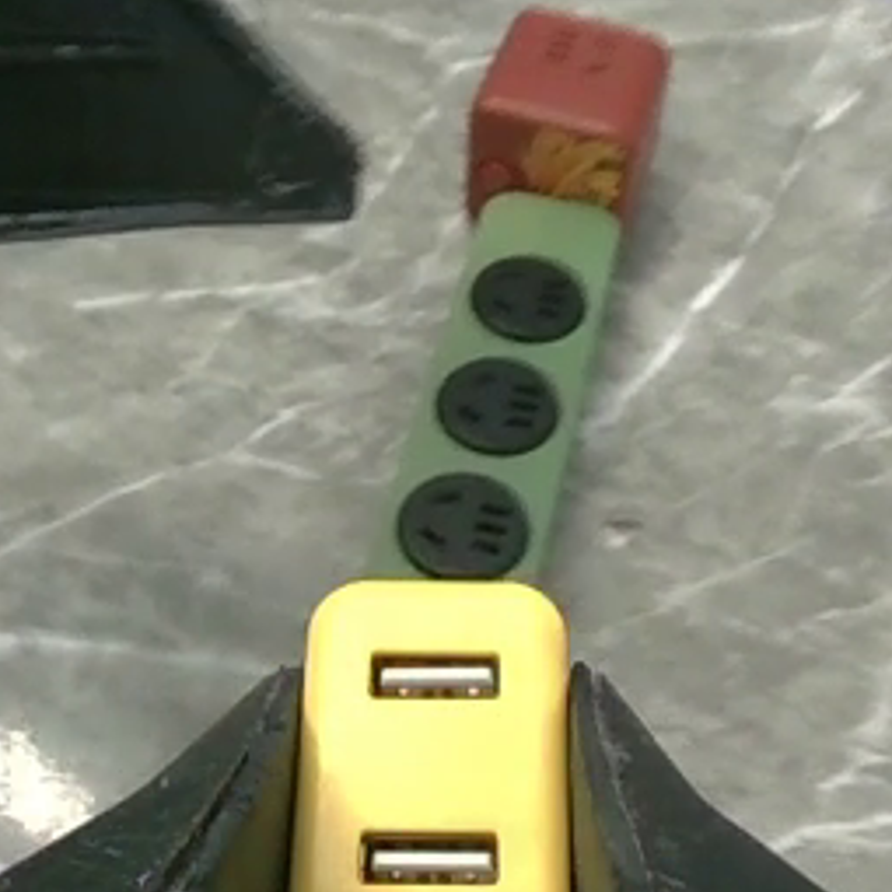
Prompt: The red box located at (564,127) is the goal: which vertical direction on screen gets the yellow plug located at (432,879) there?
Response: Up.

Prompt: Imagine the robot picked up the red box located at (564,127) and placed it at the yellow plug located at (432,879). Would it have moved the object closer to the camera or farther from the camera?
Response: Closer.

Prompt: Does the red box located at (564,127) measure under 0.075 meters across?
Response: Yes.

